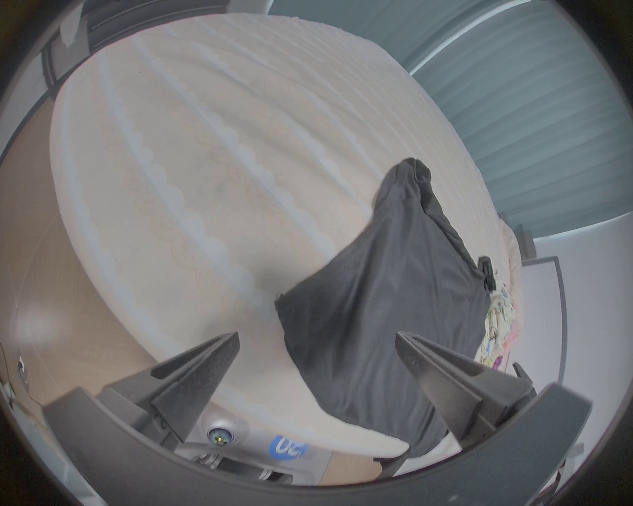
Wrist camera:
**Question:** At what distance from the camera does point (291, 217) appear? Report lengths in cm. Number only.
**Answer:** 15.5

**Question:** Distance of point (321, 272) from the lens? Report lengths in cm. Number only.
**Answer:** 15.4

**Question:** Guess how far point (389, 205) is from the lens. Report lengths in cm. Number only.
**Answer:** 20.9

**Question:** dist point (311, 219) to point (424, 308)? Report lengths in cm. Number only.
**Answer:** 20.4

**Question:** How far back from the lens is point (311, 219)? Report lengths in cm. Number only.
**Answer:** 16.4

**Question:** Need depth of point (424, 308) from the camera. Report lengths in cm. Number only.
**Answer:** 21.7

